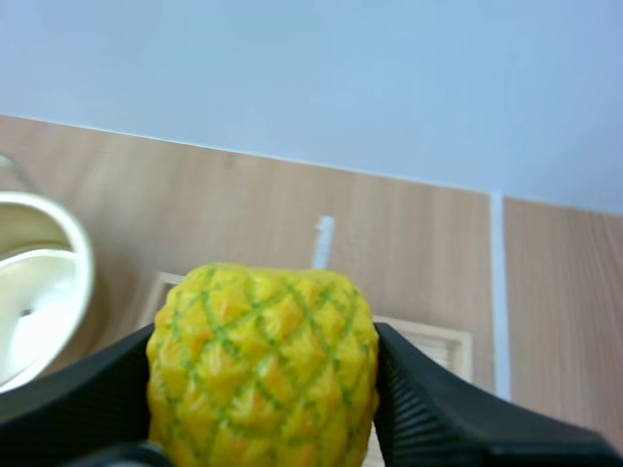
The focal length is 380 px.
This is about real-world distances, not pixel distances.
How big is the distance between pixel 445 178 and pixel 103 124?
375 millimetres

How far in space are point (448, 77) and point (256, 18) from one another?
0.141 m

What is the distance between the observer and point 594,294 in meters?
0.358

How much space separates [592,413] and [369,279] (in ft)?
0.700

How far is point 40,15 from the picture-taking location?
30.7cm

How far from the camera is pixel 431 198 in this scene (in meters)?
0.402

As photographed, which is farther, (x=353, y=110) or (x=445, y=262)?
(x=445, y=262)

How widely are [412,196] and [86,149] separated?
366mm

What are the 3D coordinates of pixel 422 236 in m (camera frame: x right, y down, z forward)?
(0.108, 0.000, 0.382)

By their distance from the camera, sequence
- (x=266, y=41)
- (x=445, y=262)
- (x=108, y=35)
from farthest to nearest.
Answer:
(x=445, y=262) → (x=108, y=35) → (x=266, y=41)

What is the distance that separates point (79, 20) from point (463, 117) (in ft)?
1.042

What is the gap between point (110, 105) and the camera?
1.279 feet

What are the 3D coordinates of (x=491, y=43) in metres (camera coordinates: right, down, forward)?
(0.111, -0.123, 0.236)

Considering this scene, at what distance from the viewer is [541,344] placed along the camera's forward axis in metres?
0.335

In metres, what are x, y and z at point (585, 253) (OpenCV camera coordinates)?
(0.273, 0.017, 0.378)

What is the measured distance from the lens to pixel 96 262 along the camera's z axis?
35.9cm

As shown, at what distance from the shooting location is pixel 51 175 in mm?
403

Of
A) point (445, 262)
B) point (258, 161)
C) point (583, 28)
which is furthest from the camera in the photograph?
point (258, 161)

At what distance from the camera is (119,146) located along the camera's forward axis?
0.424 m

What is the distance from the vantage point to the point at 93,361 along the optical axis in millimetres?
86

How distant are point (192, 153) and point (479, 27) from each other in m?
0.307

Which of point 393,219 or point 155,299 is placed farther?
point 393,219

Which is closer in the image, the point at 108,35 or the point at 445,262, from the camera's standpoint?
the point at 108,35
